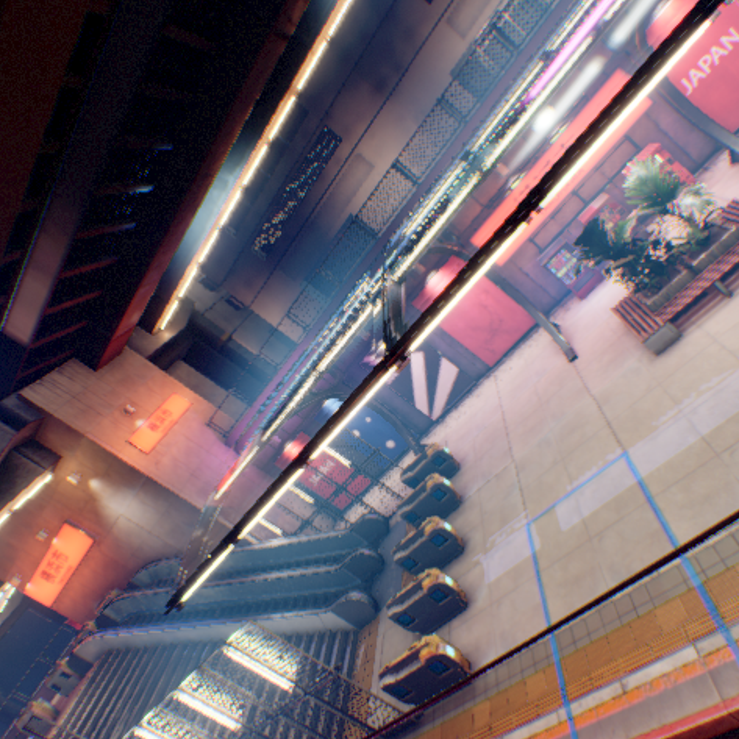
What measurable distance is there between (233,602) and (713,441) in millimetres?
17646

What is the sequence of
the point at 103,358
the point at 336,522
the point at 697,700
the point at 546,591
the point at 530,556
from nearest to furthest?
the point at 697,700, the point at 546,591, the point at 530,556, the point at 103,358, the point at 336,522

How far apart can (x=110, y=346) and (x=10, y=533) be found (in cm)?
1081

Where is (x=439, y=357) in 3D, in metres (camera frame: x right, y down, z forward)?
(2.94, -0.47, 21.28)

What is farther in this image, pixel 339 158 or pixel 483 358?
pixel 339 158

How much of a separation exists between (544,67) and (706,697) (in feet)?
38.6

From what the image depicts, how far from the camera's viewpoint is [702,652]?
25.0 ft

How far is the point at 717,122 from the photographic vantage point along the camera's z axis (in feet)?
55.0

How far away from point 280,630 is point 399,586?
4729 mm

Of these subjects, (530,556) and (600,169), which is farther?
(600,169)

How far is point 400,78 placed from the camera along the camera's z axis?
35.5m

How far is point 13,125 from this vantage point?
889 centimetres

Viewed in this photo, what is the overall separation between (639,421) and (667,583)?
4.28 meters

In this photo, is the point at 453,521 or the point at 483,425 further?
the point at 483,425

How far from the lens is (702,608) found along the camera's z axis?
317 inches

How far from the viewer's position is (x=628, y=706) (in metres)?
7.96

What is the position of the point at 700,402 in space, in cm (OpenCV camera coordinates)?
(705, 73, 1089)

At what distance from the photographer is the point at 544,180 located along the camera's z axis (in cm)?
571

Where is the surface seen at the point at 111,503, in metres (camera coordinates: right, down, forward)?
(-11.55, 6.05, 21.70)

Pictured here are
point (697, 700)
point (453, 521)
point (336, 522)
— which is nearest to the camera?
point (697, 700)

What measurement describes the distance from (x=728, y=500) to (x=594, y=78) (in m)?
14.0

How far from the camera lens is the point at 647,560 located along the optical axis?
30.9 feet

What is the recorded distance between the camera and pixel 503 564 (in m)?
12.7
